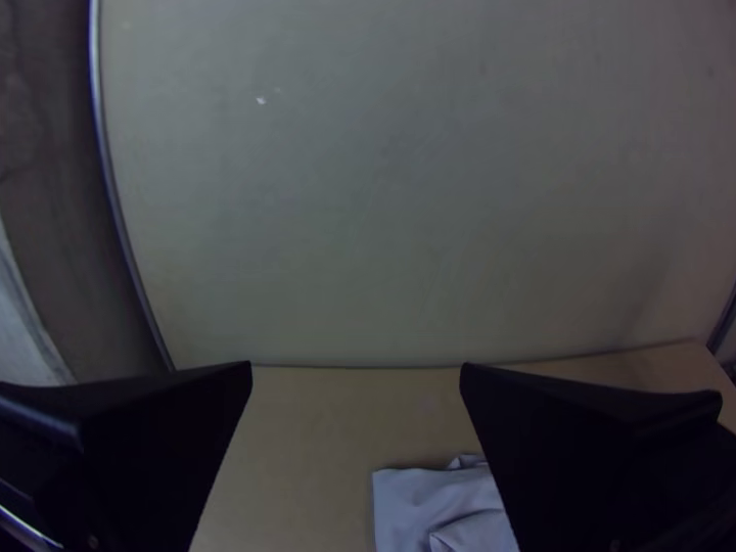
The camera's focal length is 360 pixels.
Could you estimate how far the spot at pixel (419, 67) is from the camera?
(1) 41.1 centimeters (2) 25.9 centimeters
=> (1) 41.1 centimeters
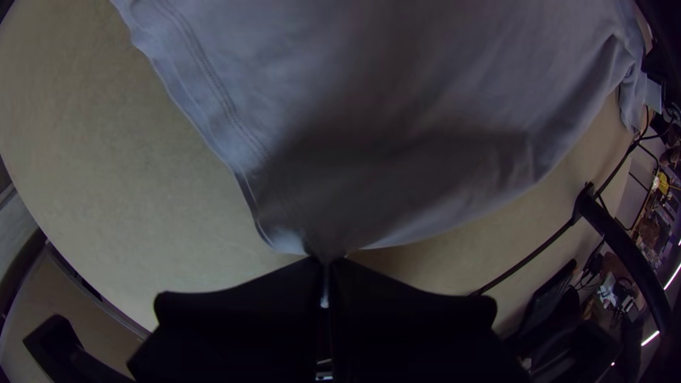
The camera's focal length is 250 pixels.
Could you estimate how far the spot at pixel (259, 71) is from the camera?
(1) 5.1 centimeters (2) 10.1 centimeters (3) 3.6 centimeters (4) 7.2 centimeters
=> (2) 10.1 centimeters
